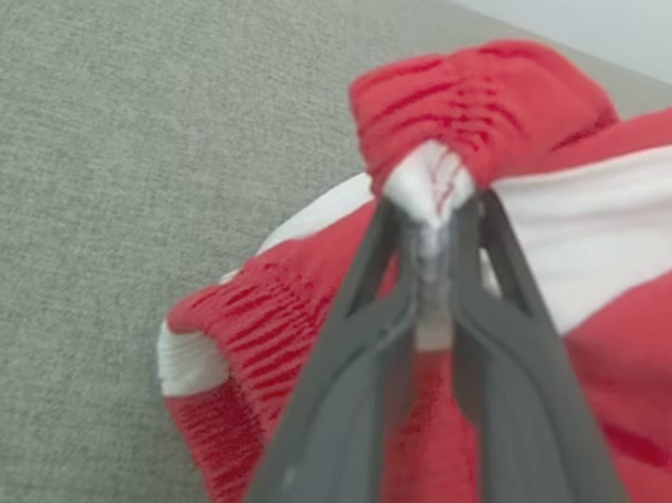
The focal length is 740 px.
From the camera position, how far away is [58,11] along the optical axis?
9.13 inches

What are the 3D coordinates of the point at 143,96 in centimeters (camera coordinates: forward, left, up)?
(22.1, 5.6, 4.6)

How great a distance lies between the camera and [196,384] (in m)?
0.166

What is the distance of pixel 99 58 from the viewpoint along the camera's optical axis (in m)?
0.225

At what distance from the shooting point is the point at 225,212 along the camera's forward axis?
0.666 ft

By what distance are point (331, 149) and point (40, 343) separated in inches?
4.28

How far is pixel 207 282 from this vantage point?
18.7cm

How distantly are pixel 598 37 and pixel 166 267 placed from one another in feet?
1.642

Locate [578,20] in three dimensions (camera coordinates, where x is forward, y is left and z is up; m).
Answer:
(0.563, -0.197, 0.188)

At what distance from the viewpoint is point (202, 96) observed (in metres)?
0.231

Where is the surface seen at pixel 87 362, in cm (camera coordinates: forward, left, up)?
(16.4, 5.2, -2.3)

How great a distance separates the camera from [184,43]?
0.808ft

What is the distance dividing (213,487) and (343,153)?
11.9 centimetres

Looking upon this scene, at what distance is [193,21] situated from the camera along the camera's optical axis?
258 millimetres

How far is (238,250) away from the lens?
197 millimetres
